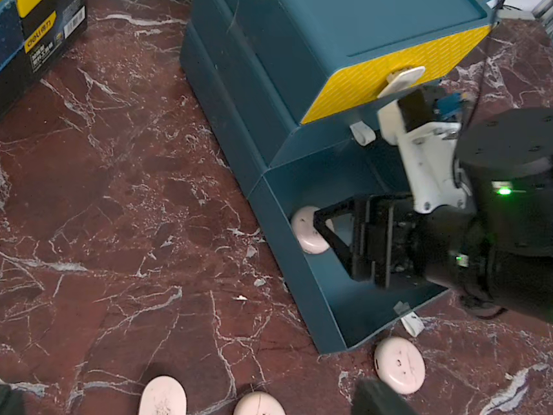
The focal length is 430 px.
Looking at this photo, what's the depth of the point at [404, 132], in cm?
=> 36.9 cm
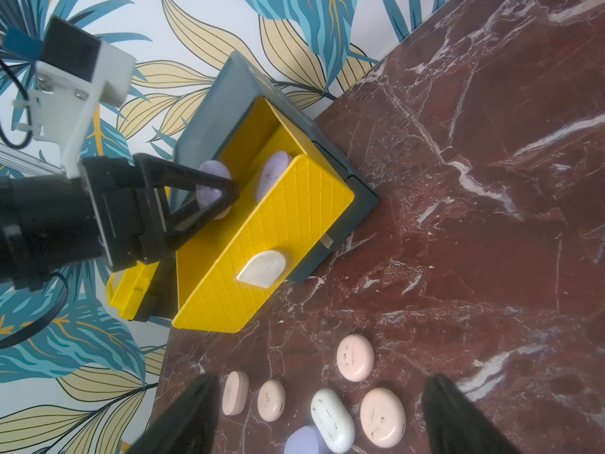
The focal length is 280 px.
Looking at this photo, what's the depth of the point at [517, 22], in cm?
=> 35.1 cm
